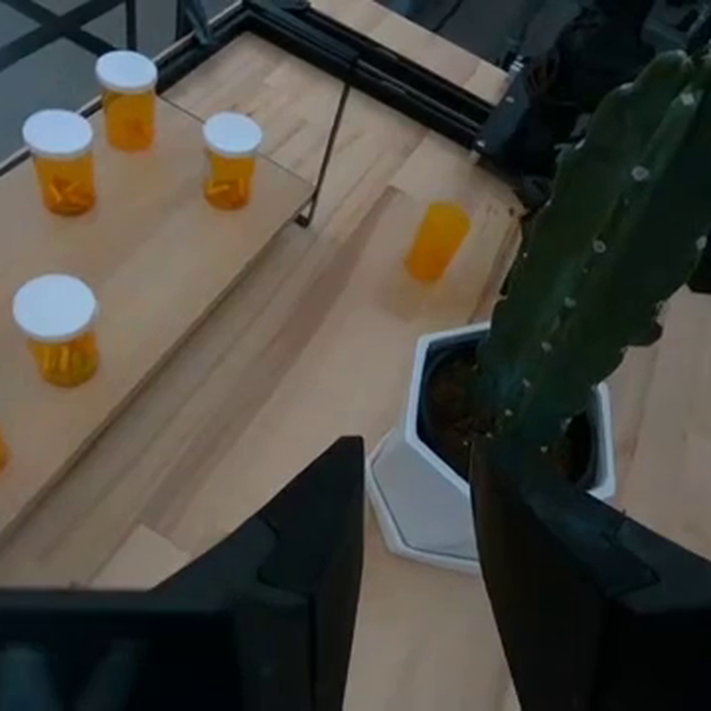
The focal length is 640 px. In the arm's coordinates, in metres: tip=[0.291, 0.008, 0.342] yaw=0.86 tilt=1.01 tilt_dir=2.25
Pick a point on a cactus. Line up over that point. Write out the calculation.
Cactus: at (644, 176)
Spot straight below the gripper: below the image
Offset right in the image ≈ 0.098 m
Offset up in the image ≈ 0.140 m
Image right, in the arm's axes = (cos(yaw), sin(yaw)) = (cos(0.86), sin(0.86)) = (0.652, 0.758)
Image up, in the arm's axes = (-sin(yaw), cos(yaw)) = (-0.758, 0.652)
Move = offset right × image right + offset up × image up = 0.098 × (0.652, 0.758) + 0.140 × (-0.758, 0.652) = (-0.042, 0.166) m
Goal = tip + move = (0.291, 0.008) + (-0.042, 0.166) = (0.249, 0.174) m
Distance to move = √((-0.042)² + 0.166²) = 0.171 m
Lined up to begin with (within 0.02 m)? 0.171 ≥ 0.02, so no
